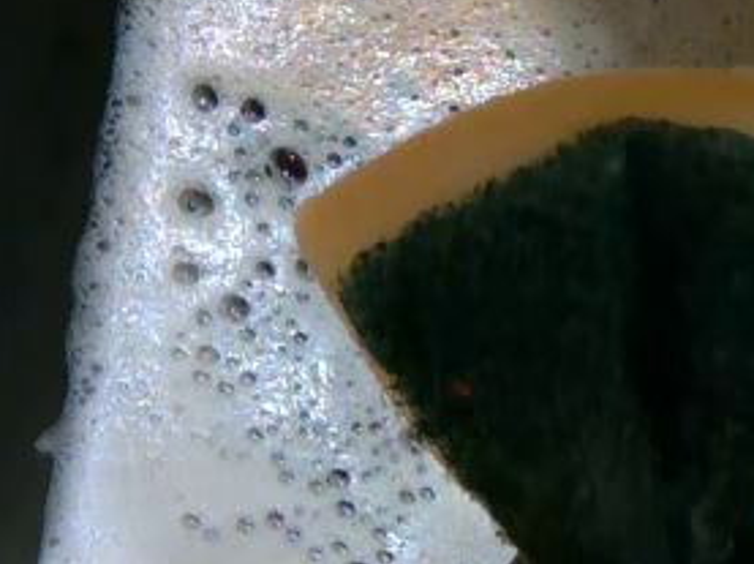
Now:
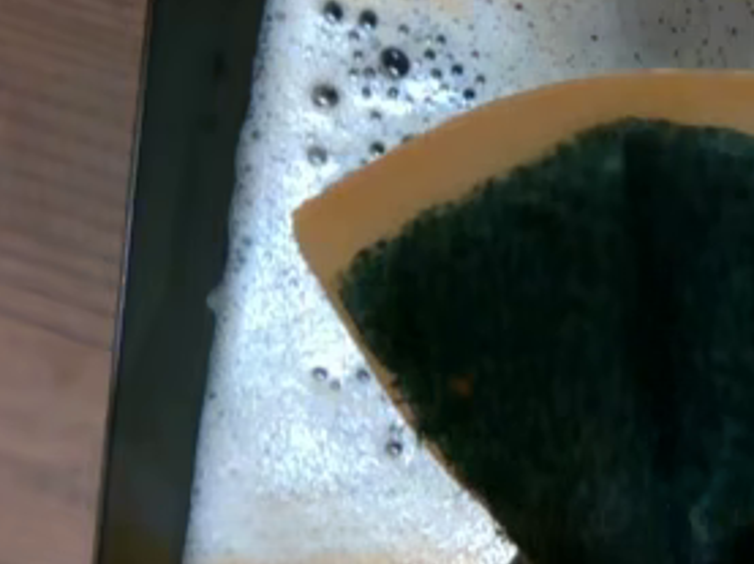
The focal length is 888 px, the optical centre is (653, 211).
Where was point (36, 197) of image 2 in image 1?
out of view
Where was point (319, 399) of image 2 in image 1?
[193, 549]
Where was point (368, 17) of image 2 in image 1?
[254, 108]
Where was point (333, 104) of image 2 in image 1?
[207, 213]
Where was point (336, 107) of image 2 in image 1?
[210, 217]
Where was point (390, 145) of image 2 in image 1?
[280, 268]
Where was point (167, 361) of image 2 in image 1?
out of view
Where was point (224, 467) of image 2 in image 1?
out of view
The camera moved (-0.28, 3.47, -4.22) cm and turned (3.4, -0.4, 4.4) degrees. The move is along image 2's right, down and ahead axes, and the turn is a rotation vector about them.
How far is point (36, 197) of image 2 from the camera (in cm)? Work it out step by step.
In image 1: out of view, so can't triangulate
Estimated depth: about 19.4 cm
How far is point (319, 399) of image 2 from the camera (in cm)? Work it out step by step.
In image 1: (193, 549)
Lens distortion: small
With the camera's turn undone = (193, 549) rotated by (-3.4, 0.4, -4.4) degrees = (219, 645)
Parallax in y = 645 - 399 = 246 px
Pixels from centre = 645 - 211 = 434 px
Depth = (focal length * move down - pixels from centre * move ahead) / parallax = (888 * 3.47 - 434 * (-4.22)) / 246 = (3081.36 - (-1831.48)) / 246 = 4912.84 / 246 = 20.0 cm
